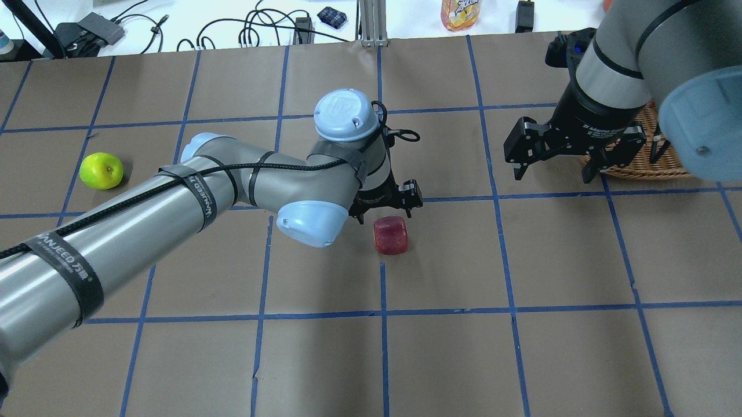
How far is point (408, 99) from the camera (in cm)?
99.2
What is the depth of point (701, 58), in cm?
25.6
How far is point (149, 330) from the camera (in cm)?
79.7
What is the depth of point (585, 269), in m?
0.799
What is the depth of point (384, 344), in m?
0.762
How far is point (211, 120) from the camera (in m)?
0.996
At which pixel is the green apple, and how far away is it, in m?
(101, 171), 0.874 m
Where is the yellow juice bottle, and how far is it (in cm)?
(456, 15), 113.9 cm
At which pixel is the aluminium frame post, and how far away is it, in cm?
(372, 13), 97.2 cm
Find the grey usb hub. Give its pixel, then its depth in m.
(105, 29), 1.226 m
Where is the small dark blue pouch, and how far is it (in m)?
(335, 18), 1.202 m
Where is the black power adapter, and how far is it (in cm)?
(524, 10), 117.4 cm
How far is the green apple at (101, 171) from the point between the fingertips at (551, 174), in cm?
89.1
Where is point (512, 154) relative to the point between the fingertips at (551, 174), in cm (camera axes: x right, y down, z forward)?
-7.3, -2.1, -5.3
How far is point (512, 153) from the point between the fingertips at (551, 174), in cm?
9.4
